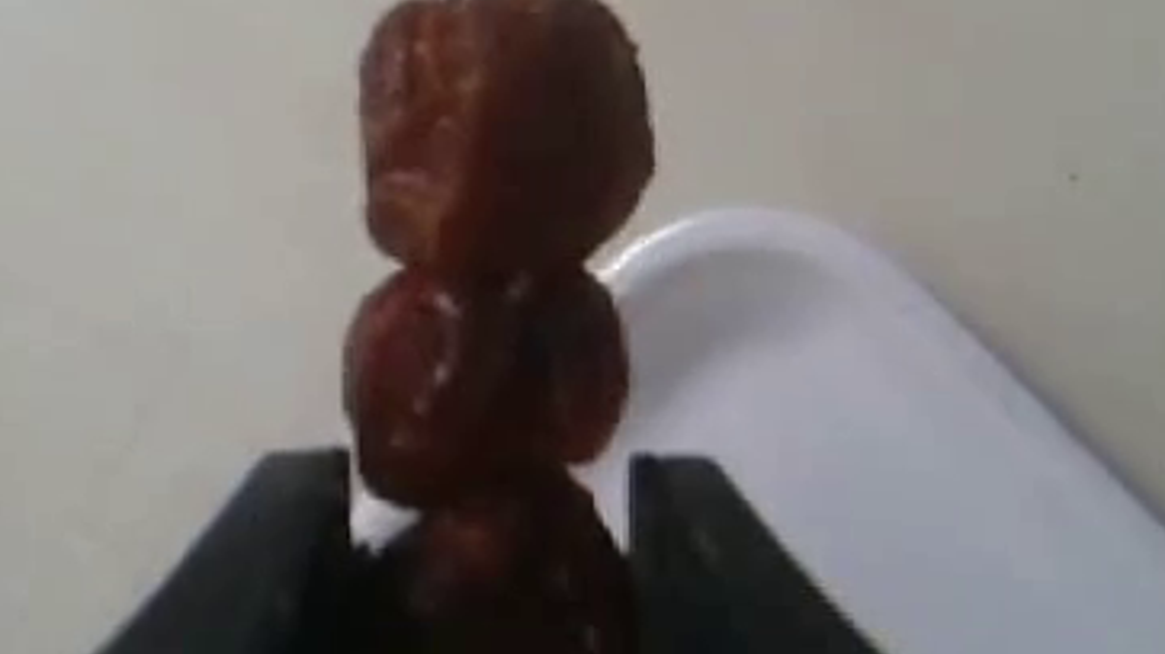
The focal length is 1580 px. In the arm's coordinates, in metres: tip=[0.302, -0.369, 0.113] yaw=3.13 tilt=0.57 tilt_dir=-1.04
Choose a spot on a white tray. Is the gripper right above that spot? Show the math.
White tray: pixel (986, 553)
Where the gripper would land: (507, 567)
Error right in the picture ≈ 0.033 m
Error up in the picture ≈ -0.013 m
Picture right, in the arm's axes = (cos(yaw), sin(yaw)) = (cos(3.13), sin(3.13)) = (-1.000, 0.012)
Picture up, in the arm's axes = (-sin(yaw), cos(yaw)) = (-0.012, -1.000)
Move = error right · picture right + error up · picture up = 0.033 · (-1.000, 0.012) + (-0.013) · (-0.012, -1.000) = (-0.033, 0.013) m
Target = tip + move = (0.302, -0.369) + (-0.033, 0.013) = (0.269, -0.356) m
Distance to move = √((-0.033)² + 0.013²) = 0.035 m
Lined up (within 0.02 m)? 0.035 ≥ 0.02, so no
